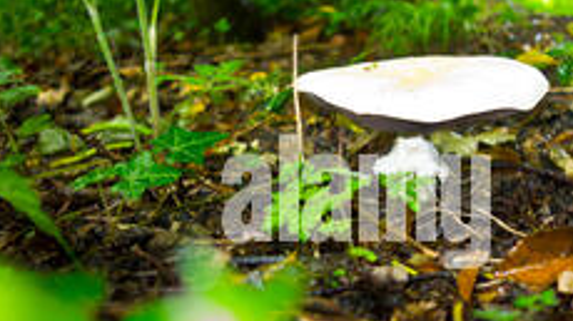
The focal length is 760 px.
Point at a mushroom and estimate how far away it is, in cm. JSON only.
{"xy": [424, 100], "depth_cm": 30.6}
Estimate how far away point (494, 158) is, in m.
0.383
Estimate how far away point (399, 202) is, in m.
0.343
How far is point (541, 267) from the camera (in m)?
0.294
